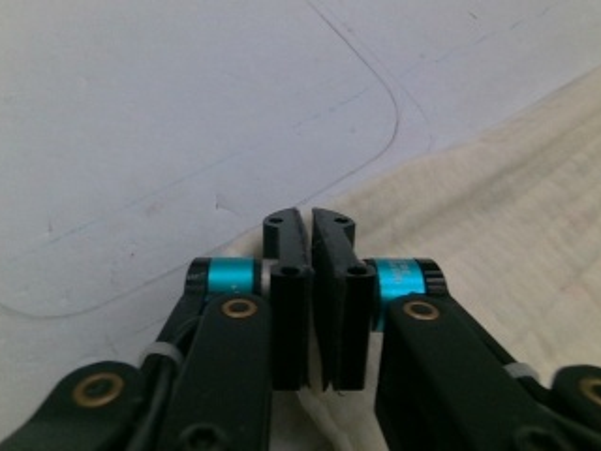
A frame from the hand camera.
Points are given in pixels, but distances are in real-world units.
- Find the distance between pixel (254,89) and pixel (594,124).
- about 12.6cm
- Which is nearer in depth, pixel (76,363) or pixel (179,34)?
- pixel (76,363)
- In terms of distance to the camera, which is greater: pixel (299,230) or pixel (594,124)?
- pixel (594,124)
